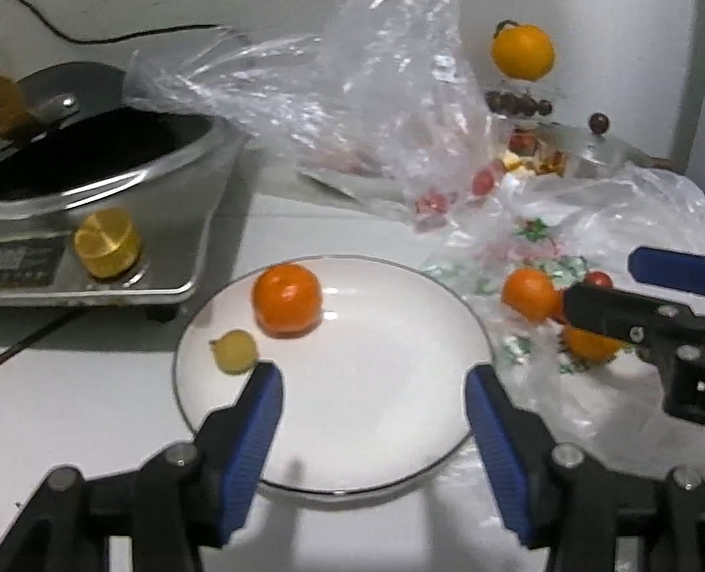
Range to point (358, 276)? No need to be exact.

About 29 centimeters from the camera.

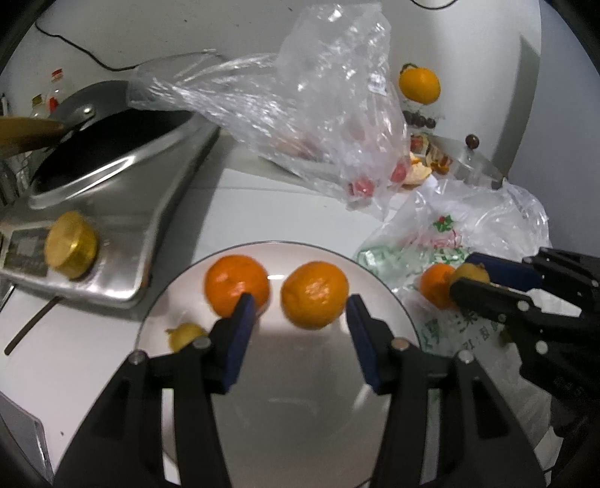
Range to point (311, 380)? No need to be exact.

About 13 centimeters from the camera.

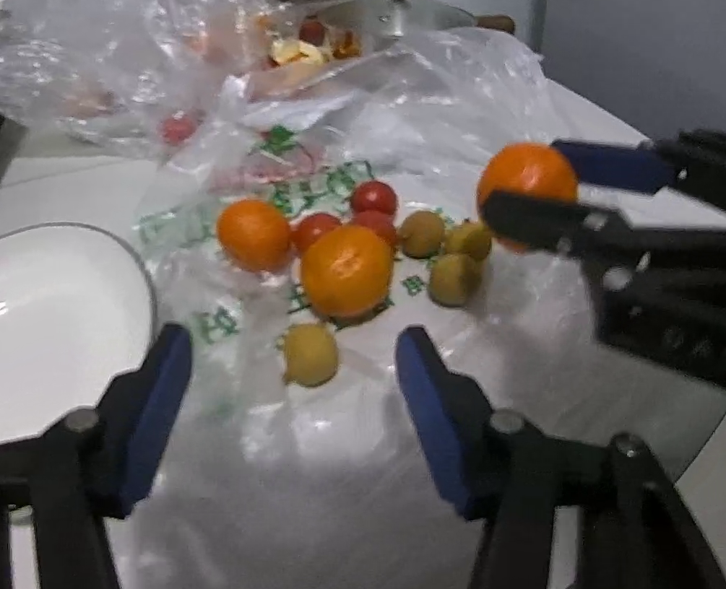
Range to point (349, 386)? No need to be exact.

About 20 centimeters from the camera.

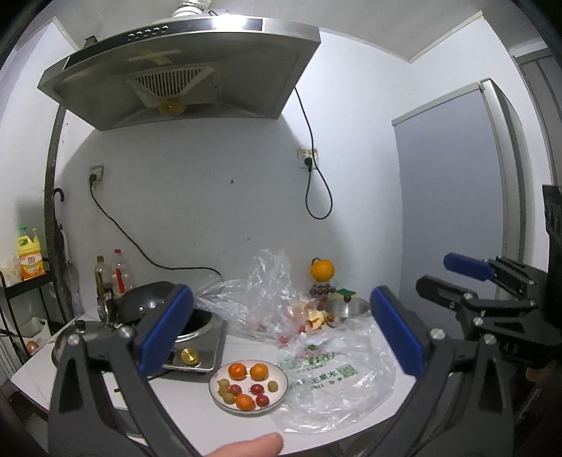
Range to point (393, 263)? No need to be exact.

About 105 centimeters from the camera.

